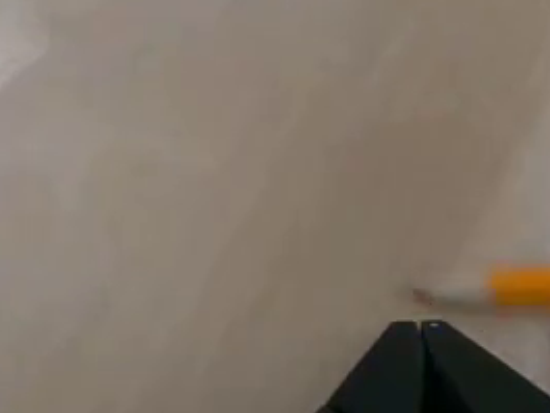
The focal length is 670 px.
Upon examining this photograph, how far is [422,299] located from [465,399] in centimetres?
5.1

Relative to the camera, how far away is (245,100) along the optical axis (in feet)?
0.481

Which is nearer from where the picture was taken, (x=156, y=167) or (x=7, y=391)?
(x=7, y=391)

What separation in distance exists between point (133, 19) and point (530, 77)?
9.1 cm

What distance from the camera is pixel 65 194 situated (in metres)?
0.134

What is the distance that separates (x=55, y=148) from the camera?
0.139 meters

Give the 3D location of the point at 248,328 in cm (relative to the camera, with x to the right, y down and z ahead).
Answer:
(-0.4, 2.2, 12.0)

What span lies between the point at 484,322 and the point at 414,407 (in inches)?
2.14

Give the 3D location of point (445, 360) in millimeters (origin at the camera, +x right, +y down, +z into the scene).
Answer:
(22, 20, 83)

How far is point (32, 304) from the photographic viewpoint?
122 mm

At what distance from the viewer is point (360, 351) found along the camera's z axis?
11.8 centimetres

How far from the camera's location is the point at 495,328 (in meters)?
0.120

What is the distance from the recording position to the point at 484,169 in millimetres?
138

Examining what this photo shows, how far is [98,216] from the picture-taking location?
0.131m

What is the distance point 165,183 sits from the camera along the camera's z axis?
135 mm

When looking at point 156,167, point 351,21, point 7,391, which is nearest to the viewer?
point 7,391

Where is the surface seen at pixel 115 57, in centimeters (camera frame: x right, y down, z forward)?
(-3.4, -3.2, 15.2)

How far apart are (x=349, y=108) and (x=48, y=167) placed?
0.204 ft

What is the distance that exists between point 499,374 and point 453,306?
1.75 inches

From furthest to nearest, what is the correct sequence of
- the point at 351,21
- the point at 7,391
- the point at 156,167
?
the point at 351,21, the point at 156,167, the point at 7,391

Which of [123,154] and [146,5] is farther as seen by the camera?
[146,5]

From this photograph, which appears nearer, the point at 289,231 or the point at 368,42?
the point at 289,231
